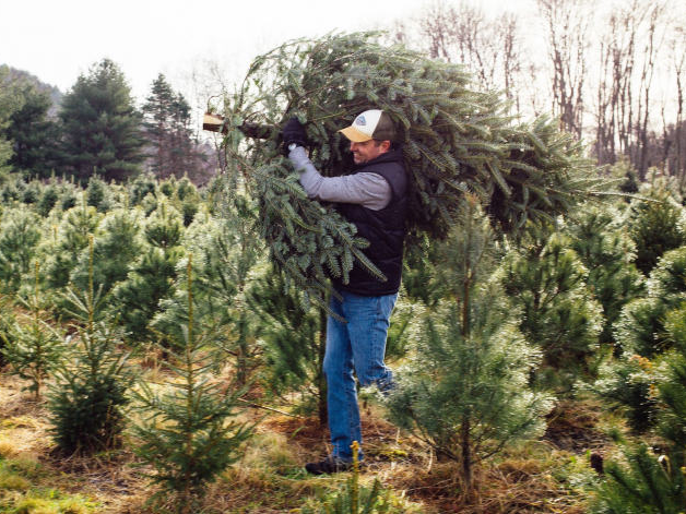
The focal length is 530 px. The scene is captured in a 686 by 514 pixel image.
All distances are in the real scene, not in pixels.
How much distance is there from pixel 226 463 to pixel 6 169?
34.5 meters

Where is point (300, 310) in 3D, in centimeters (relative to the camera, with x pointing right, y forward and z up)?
(-32, 396, -40)

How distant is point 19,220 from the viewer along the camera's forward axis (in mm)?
9989

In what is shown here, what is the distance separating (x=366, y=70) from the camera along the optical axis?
3249 millimetres

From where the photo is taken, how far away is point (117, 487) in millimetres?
3258

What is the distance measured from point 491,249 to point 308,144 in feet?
4.95

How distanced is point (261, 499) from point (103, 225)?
4.76 metres

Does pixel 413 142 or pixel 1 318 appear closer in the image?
pixel 413 142

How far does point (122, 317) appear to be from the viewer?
19.2ft

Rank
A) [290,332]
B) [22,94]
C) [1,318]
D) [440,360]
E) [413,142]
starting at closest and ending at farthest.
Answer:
[440,360], [413,142], [290,332], [1,318], [22,94]

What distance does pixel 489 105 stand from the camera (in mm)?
3463

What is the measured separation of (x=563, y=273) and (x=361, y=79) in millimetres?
2332

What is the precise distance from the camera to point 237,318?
14.1 ft

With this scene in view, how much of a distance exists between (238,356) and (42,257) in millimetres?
5686

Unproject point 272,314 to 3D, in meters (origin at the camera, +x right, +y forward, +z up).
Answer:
(-0.53, 4.01, -0.44)

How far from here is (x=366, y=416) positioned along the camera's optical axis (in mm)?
4243

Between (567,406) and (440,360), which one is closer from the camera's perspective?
(440,360)

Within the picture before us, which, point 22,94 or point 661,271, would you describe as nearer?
point 661,271

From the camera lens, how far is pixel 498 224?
3.67 metres

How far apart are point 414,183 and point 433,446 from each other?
161 centimetres

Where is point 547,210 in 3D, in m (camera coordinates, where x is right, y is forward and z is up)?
(1.44, 3.65, 0.33)

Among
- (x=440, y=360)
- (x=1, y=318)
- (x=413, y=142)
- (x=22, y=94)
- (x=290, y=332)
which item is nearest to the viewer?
(x=440, y=360)

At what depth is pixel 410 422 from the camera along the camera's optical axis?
9.08ft
